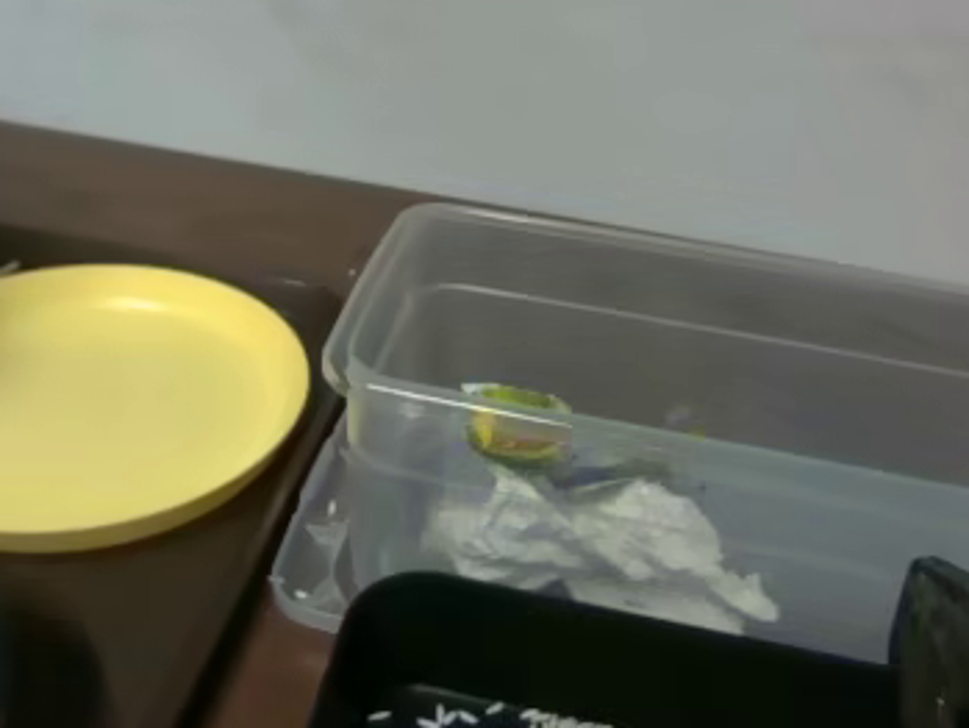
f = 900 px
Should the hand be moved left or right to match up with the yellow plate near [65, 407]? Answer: The yellow plate? left.
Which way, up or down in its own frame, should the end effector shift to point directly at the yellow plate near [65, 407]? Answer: You'd move down.
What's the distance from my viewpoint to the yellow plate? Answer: Close to 37.9 centimetres.
